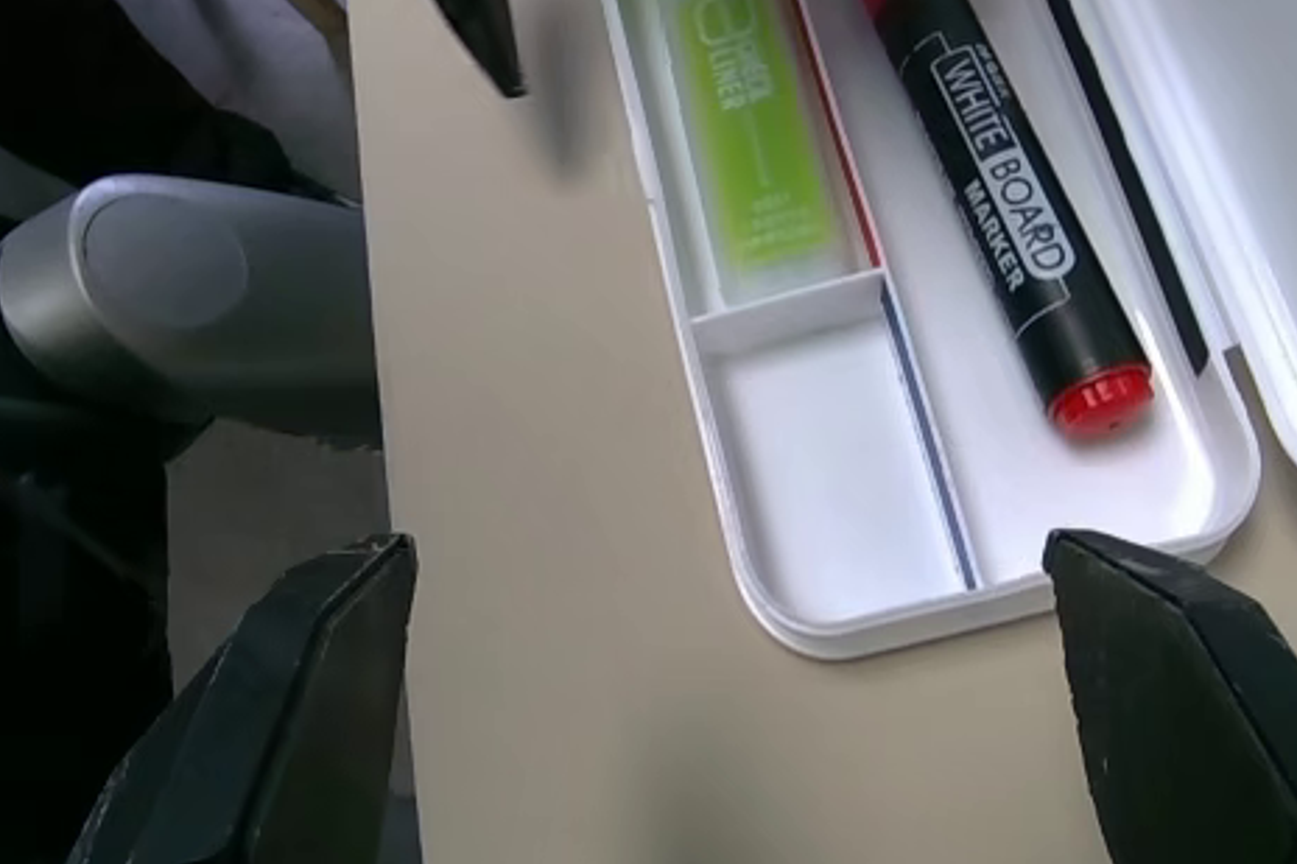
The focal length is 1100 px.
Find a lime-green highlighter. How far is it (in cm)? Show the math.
Pixel: (778, 230)
Endpoints: (673, 79), (795, 48)
Apparent size = √((795 − 673)² + (79 − 48)²) = 126 px
True size ≈ 2.5 cm
Distance from the camera = focal length × true size / apparent size = 1100 × 2.5 / 126 = 21.8 cm
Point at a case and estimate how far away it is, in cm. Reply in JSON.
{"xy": [1292, 118], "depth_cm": 16.6}
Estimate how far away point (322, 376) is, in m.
0.44
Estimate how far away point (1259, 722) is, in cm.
8.3
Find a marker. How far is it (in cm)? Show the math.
Pixel: (1083, 350)
Endpoints: (947, 175), (1034, 137)
Apparent size = √((1034 − 947)² + (175 − 137)²) = 95 px
True size ≈ 1.6 cm
Distance from the camera = focal length × true size / apparent size = 1100 × 1.6 / 95 = 18.5 cm
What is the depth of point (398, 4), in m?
0.26
